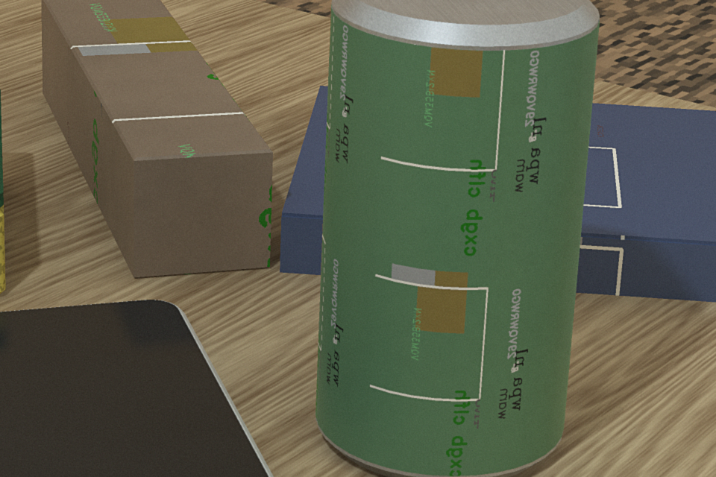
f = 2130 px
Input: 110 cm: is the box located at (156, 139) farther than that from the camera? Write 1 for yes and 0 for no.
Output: 0
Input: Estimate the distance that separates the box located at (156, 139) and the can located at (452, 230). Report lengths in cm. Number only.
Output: 17.1
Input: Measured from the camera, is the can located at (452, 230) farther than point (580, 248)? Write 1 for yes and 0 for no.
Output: 0
